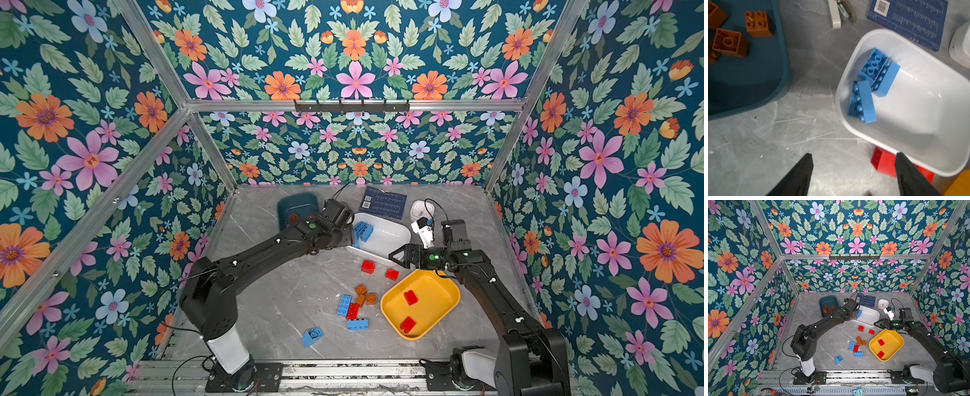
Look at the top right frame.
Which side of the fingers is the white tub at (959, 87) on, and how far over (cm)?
Right 20.5 cm.

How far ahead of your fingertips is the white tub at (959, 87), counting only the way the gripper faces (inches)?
5.8 in.

